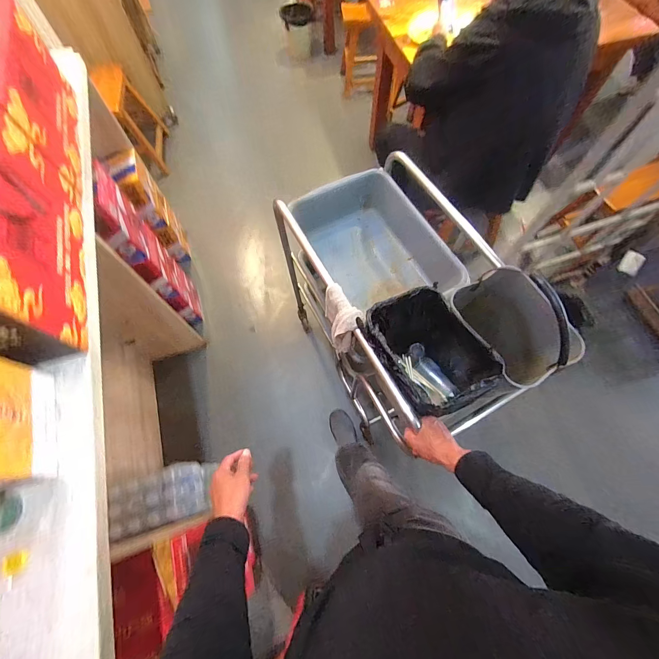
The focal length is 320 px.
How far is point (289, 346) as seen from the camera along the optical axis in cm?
169.8

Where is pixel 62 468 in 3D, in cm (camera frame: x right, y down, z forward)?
(-49.3, 25.7, 59.6)

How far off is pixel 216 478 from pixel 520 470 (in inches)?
53.19

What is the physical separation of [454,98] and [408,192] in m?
0.643

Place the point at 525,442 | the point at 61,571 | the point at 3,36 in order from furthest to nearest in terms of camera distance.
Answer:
the point at 525,442 → the point at 3,36 → the point at 61,571

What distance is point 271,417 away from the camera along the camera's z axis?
1579 mm

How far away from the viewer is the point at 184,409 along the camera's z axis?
1578 millimetres

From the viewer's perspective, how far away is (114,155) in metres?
1.334

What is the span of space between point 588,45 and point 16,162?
5.140ft

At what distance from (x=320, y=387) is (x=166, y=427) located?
760 mm

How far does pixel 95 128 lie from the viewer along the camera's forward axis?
4.093 feet

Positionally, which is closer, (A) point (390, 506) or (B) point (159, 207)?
(A) point (390, 506)

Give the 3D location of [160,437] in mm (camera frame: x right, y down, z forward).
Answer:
(-783, 500, 1490)

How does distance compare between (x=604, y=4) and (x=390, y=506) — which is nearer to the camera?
(x=390, y=506)

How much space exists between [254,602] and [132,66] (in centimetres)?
286.3

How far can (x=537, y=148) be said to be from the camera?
1.244 m

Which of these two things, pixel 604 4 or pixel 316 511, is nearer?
pixel 316 511

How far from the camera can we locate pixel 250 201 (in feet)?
6.763

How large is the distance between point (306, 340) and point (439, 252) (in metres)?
0.901

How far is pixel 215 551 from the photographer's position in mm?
502

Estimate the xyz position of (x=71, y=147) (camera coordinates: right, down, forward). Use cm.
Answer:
(-69.5, -49.0, 86.8)

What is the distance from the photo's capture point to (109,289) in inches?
47.24

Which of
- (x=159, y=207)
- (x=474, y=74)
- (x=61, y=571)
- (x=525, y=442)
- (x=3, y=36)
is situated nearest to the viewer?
(x=61, y=571)
